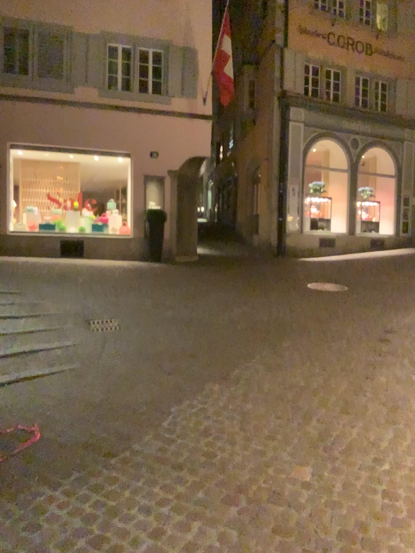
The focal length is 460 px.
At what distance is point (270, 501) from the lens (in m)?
2.47

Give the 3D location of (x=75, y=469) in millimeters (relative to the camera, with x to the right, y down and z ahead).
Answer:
(-784, 1188, 2781)

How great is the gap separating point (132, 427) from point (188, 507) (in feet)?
3.14

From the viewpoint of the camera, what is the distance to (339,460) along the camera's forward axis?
9.34 feet

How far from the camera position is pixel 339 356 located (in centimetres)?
470

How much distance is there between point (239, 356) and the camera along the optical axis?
4754mm

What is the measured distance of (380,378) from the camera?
414 cm

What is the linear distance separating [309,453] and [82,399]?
182cm

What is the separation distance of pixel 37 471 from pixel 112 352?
205 cm

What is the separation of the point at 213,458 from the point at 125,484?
0.57 metres

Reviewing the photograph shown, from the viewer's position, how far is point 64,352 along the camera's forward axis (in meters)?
4.74

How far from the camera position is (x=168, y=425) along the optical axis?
10.9 feet

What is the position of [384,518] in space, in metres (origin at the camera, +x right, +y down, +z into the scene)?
(0.89, 1.24, 2.32)

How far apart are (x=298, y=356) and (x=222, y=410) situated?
4.72ft

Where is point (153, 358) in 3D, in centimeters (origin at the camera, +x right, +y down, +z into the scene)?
(-53, 88, 464)

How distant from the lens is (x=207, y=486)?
8.58 ft

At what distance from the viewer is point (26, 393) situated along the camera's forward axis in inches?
149
